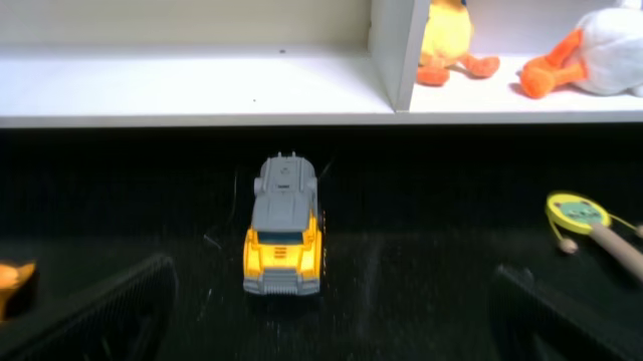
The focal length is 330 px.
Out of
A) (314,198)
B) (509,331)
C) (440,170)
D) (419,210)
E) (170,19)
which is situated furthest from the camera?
(170,19)

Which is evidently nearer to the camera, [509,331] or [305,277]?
[509,331]

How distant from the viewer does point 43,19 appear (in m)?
0.415

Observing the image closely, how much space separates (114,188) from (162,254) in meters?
0.125

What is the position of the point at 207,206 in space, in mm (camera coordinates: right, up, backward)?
(-110, -25, -334)

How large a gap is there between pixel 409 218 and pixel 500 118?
0.123 m

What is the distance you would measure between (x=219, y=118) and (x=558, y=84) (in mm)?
324

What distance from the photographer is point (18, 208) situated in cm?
33.2

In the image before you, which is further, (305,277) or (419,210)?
(419,210)

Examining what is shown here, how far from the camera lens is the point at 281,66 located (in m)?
0.378

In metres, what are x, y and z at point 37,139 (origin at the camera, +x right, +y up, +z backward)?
(-0.368, 0.055, -0.429)

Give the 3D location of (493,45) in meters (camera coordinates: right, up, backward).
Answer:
(0.219, 0.166, -0.394)

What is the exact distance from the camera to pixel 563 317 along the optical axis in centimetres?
7.0

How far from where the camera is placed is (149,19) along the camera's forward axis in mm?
418

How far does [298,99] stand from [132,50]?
0.839 ft

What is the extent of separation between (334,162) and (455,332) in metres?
0.219

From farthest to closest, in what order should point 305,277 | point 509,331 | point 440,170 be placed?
point 440,170 → point 305,277 → point 509,331

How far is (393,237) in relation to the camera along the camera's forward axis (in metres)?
0.301

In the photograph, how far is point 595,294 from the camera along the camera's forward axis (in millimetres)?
253

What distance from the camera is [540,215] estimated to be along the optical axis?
1.052 ft

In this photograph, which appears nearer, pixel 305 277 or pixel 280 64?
pixel 305 277

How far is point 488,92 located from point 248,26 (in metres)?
0.303

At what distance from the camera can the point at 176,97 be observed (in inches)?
12.50
